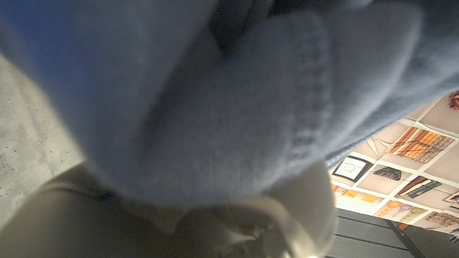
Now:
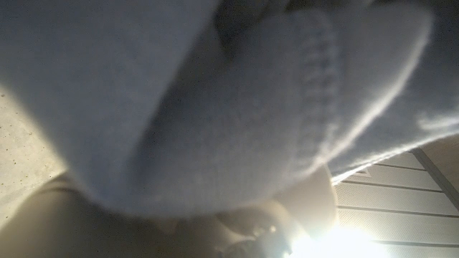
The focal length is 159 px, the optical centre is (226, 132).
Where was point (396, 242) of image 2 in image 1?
out of view
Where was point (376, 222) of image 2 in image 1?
out of view
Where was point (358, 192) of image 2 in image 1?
out of view
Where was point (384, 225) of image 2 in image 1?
out of view
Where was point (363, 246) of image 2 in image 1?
out of view
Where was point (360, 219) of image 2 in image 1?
out of view
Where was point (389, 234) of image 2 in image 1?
out of view
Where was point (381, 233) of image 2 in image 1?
out of view
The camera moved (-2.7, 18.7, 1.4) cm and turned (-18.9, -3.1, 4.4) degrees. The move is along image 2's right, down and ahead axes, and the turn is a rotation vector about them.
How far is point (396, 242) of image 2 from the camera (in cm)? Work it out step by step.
In image 1: out of view, so can't triangulate
Estimated depth ≈ 116.5 cm
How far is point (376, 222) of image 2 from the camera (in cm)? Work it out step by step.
In image 1: out of view, so can't triangulate
Estimated depth ≈ 121.4 cm
